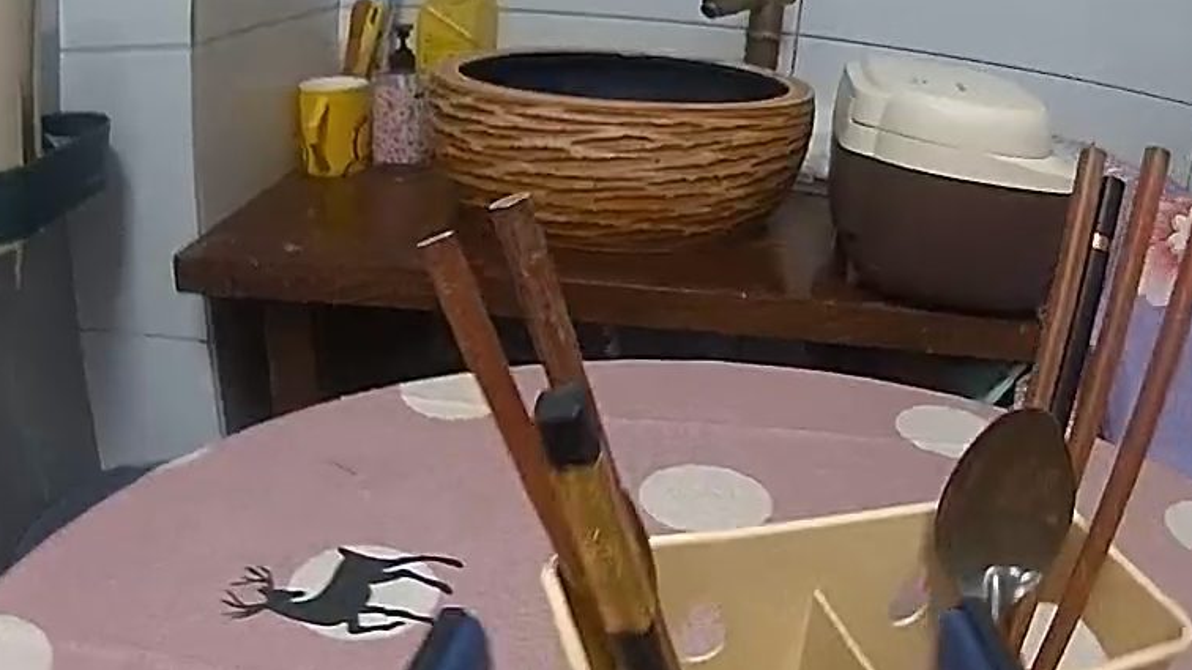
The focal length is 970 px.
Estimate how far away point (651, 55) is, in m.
1.109
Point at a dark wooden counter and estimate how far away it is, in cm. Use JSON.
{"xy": [335, 246], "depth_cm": 83.4}
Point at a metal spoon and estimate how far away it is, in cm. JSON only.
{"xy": [1005, 498], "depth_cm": 23.6}
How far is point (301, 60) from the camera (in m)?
1.036
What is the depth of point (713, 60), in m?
1.087
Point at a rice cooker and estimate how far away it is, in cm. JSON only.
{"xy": [949, 183], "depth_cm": 75.3}
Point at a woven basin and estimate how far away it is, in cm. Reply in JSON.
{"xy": [626, 136], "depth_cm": 79.2}
